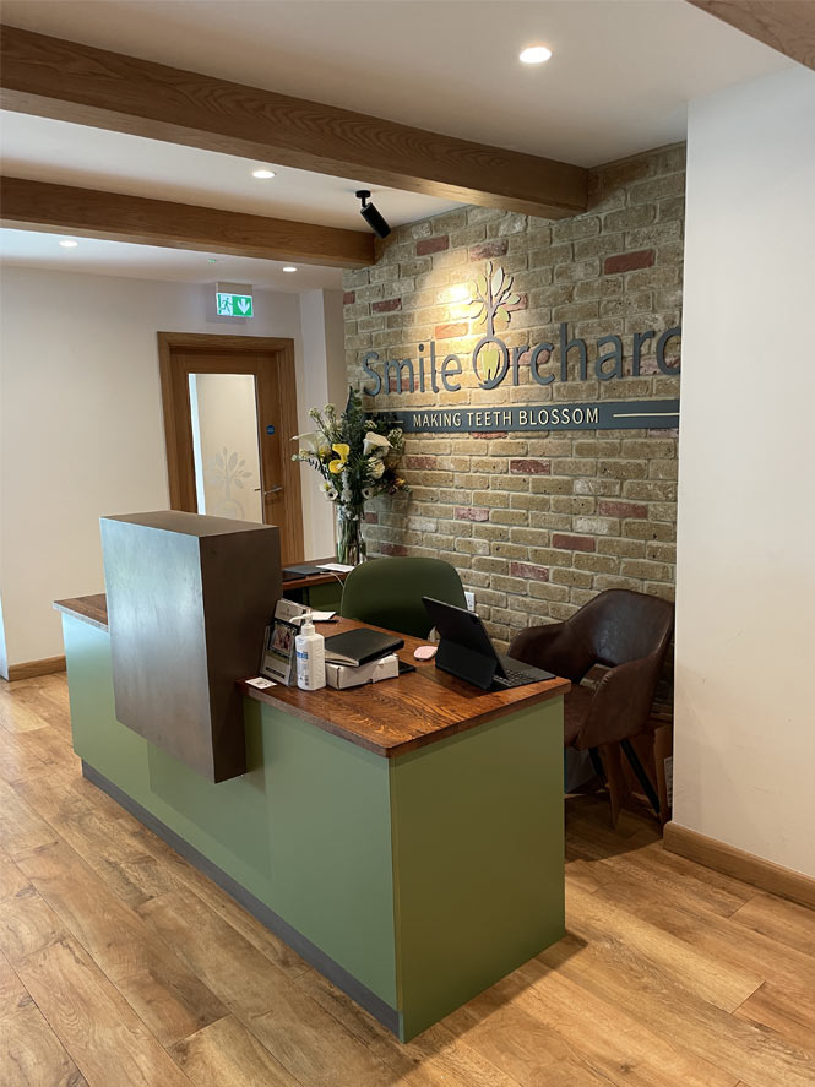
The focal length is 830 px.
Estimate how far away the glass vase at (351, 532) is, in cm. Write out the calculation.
Opposite edges: (349, 508), (349, 565)
Real size ≈ 30.6 cm
Size in pixels = 565 − 508 = 57 px
Depth = focal length × real size / size in pixels = 830 × 30.6 / 57 = 445.6 cm
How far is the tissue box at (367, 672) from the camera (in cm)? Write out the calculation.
Opposite edges: (325, 677), (399, 668)
Real size ≈ 21.1 cm
Size in pixels = √((399 − 325)² + (677 − 668)²) = 75 px
Depth = focal length × real size / size in pixels = 830 × 21.1 / 75 = 233.5 cm
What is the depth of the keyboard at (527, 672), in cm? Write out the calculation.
Opposite edges: (501, 658), (554, 678)
Real size ≈ 16.7 cm
Size in pixels = √((554 − 501)² + (678 − 658)²) = 57 px
Depth = focal length × real size / size in pixels = 830 × 16.7 / 57 = 243.2 cm
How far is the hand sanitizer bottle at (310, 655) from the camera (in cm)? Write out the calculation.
Opposite edges: (307, 609), (310, 691)
Real size ≈ 23.1 cm
Size in pixels = √((310 − 307)² + (691 − 609)²) = 82 px
Depth = focal length × real size / size in pixels = 830 × 23.1 / 82 = 233.8 cm
